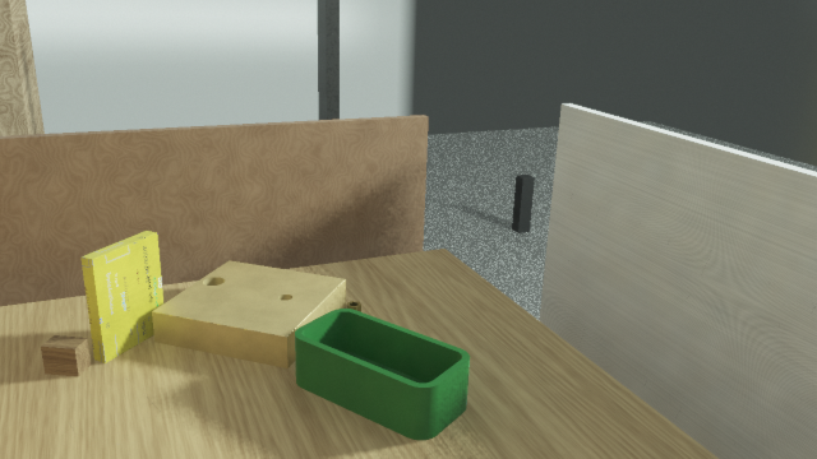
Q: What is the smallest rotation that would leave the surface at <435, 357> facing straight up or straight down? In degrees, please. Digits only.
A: 90
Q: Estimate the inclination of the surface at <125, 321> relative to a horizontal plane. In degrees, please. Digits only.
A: 90
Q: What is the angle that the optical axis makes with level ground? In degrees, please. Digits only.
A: 20
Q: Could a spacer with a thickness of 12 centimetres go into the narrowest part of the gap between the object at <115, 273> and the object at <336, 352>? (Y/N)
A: Y.
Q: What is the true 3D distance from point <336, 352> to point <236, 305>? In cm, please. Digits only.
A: 21
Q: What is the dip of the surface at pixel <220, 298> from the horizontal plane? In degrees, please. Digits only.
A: 0
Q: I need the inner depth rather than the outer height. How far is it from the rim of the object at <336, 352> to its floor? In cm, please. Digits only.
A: 6
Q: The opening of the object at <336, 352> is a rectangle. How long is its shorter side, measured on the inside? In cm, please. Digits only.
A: 8
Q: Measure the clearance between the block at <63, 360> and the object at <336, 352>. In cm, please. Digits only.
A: 25
